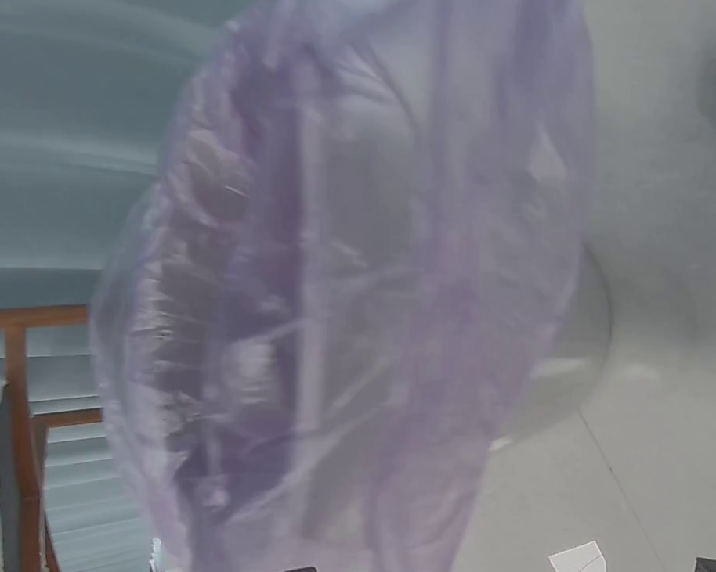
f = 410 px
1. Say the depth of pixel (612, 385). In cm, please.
Its depth is about 23.1 cm.
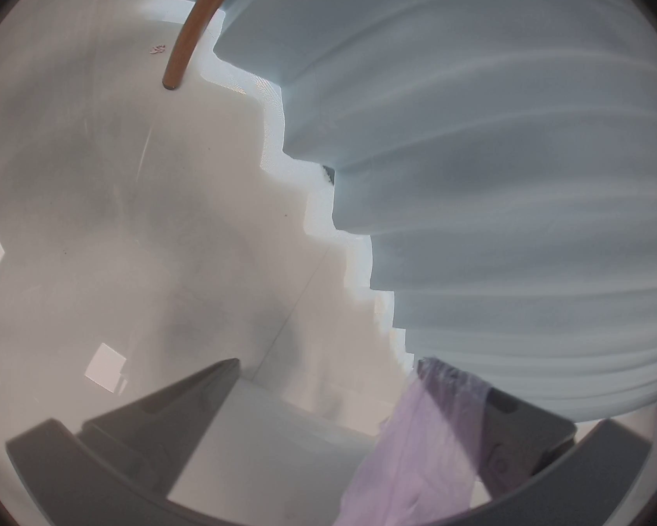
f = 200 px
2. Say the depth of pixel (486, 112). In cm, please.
Its depth is about 19.3 cm.
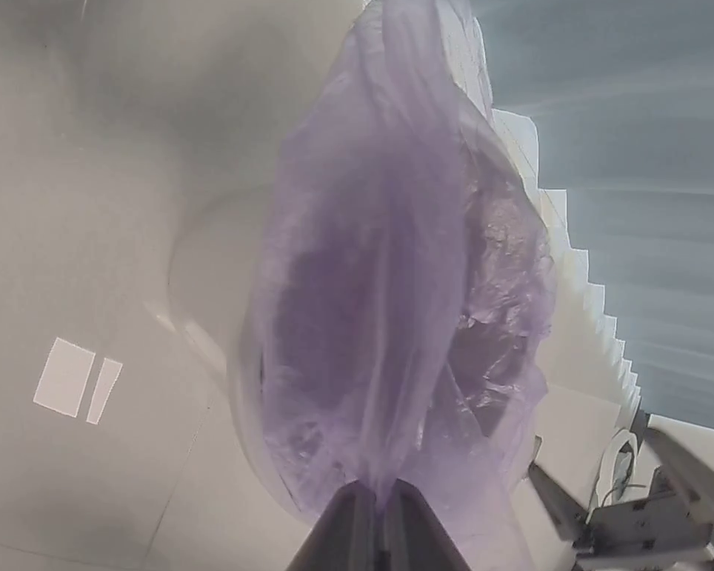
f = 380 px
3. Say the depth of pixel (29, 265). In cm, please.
Its depth is about 25.0 cm.
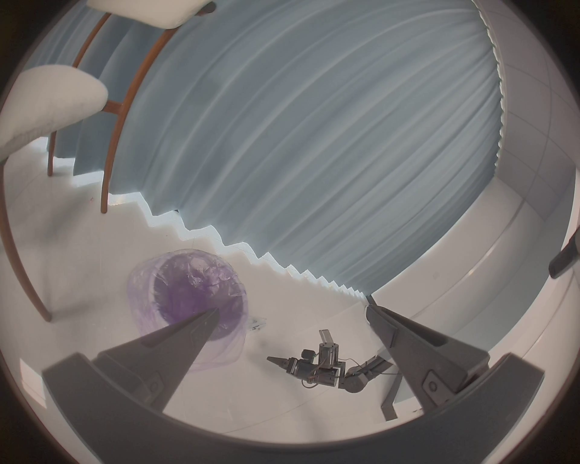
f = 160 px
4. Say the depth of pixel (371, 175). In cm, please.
Its depth is about 71.1 cm.
